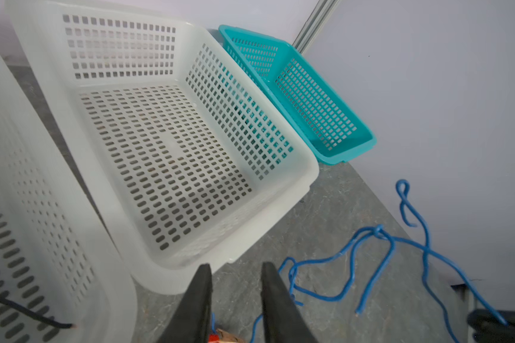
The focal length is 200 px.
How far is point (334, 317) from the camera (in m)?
0.284
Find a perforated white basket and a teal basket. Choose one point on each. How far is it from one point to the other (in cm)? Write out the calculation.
Perforated white basket: pixel (196, 164), depth ≈ 32.1 cm
Teal basket: pixel (333, 131), depth ≈ 50.4 cm
Offset in the image plane ≈ 31.9 cm
Depth offset = 50.4 - 32.1 = 18.3 cm
Total distance = sqrt(offset in the image plane^2 + depth offset^2) = sqrt(31.9^2 + 18.3^2) = 36.8 cm
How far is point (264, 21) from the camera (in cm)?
52.1
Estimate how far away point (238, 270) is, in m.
0.263
